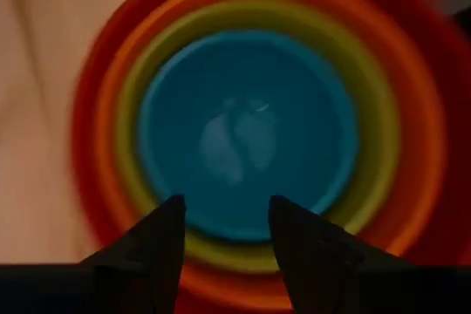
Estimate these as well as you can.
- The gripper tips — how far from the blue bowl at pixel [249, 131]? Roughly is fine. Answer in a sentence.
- The gap between the jaw tips and the blue bowl at pixel [249, 131] is about 11 centimetres.
